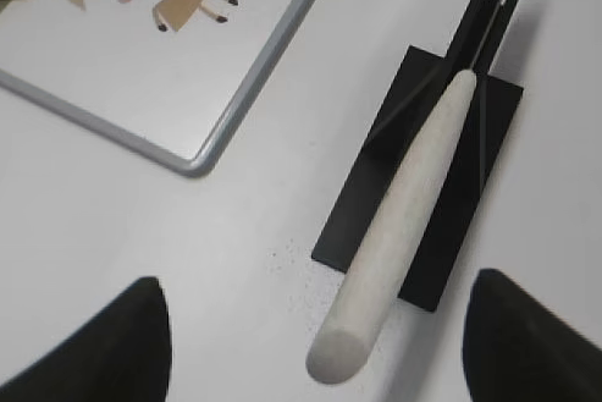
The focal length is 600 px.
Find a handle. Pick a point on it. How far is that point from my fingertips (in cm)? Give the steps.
Where the fingertips would meet: pixel (321, 321), depth ≈ 12.1 cm
Handle: pixel (344, 340), depth ≈ 19.2 cm
Ahead = object depth - fingertip depth = 19.2 - 12.1 = 7.1 cm
Right of the fingertips ≈ 0.7 cm
Down from the fingertips ≈ 2.1 cm
Distance = √(ahead² + right² + down²) = √(7.1² + 0.7² + 2.1²) = 7.4 cm
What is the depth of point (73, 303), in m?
0.35
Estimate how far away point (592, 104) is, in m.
0.38
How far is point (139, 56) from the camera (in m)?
0.39
